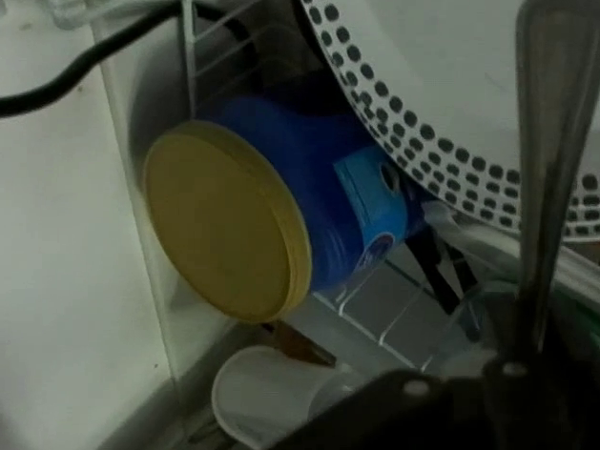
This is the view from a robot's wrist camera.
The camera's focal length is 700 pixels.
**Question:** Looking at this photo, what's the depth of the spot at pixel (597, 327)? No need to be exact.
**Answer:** 469 mm

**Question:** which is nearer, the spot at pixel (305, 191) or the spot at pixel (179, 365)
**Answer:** the spot at pixel (305, 191)

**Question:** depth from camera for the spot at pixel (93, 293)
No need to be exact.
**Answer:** 658 mm

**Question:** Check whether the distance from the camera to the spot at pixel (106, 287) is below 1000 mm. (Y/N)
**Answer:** Y

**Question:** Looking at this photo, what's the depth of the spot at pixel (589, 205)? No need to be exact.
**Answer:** 345 mm

